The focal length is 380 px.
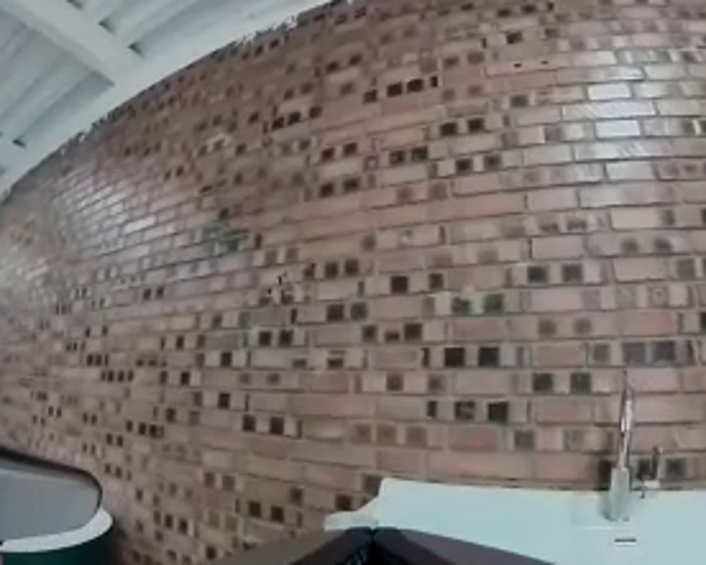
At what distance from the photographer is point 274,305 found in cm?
108.6

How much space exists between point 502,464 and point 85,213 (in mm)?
2097

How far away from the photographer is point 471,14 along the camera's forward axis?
1103mm

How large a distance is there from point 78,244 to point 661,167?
7.503 ft

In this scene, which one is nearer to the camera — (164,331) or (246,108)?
(164,331)

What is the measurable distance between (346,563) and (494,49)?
1.284m

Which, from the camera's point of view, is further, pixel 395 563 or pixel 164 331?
pixel 164 331

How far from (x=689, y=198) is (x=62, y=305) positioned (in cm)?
238.4

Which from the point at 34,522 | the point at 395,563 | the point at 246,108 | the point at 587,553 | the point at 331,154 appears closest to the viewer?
the point at 395,563

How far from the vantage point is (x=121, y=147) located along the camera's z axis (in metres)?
1.760

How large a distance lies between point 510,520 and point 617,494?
215mm

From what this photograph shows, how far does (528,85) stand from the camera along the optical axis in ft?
3.127

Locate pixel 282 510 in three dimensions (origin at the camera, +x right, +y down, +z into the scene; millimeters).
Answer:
(-194, 601, 905)

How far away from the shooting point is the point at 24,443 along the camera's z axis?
157.6 centimetres

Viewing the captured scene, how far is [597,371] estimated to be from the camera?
705 mm

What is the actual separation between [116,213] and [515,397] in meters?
1.741

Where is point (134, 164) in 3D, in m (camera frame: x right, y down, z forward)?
(-0.998, -0.560, 1.645)

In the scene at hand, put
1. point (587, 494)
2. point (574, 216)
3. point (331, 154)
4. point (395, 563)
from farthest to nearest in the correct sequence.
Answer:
point (331, 154) > point (574, 216) > point (587, 494) > point (395, 563)

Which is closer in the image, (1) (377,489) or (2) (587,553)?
(2) (587,553)

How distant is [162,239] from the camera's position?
139.6 centimetres

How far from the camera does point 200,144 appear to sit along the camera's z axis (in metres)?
1.455

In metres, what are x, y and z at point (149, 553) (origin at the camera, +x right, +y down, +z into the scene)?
(-0.729, 0.920, 1.056)

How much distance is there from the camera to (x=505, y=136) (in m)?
0.939
